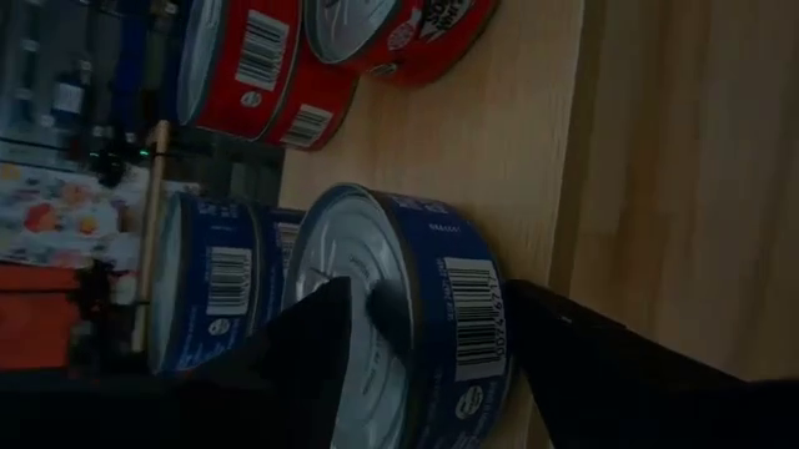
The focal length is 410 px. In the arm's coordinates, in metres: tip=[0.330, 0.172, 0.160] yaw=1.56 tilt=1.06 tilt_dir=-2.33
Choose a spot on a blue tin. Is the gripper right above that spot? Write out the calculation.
Blue tin: pixel (412, 318)
Spot straight below the gripper: (439, 298)
Error right in the image ≈ 0.009 m (measured in the arm's xy plane; from this camera angle, the point appears left of the landing spot)
Error up in the image ≈ -0.007 m
Image right, in the arm's axes = (cos(yaw), sin(yaw)) = (cos(1.56), sin(1.56)) = (0.011, 1.000)
Image up, in the arm's axes = (-sin(yaw), cos(yaw)) = (-1.000, 0.011)
Move = error right * image right + error up * image up = 0.009 * (0.011, 1.000) + (-0.007) * (-1.000, 0.011) = (0.007, 0.009) m
Target = tip + move = (0.330, 0.172) + (0.007, 0.009) = (0.337, 0.181) m
Distance to move = sqrt(0.007^2 + 0.009^2) = 0.011 m
Lined up (within 0.02 m)? 0.011 < 0.02, so yes
